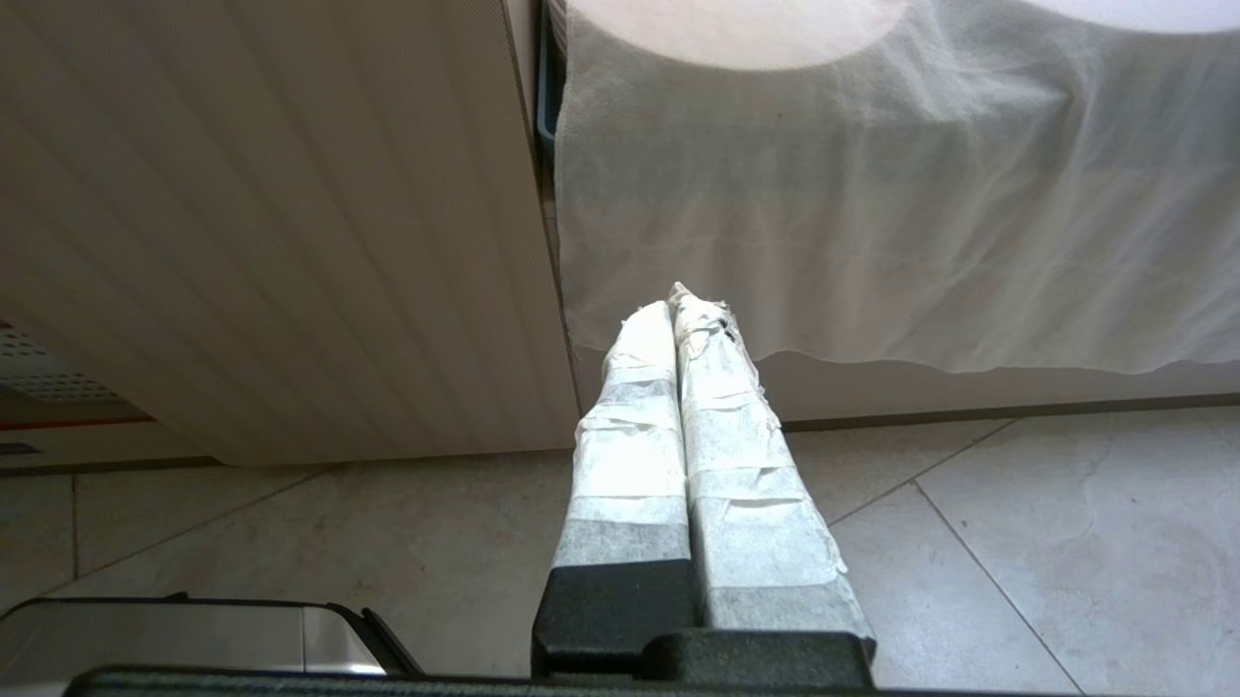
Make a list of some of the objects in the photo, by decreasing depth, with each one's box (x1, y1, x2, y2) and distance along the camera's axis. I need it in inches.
1. white sheer curtain: [556, 0, 1240, 373], 15.8 in
2. beige ribbed cabinet panel: [0, 0, 577, 464], 15.5 in

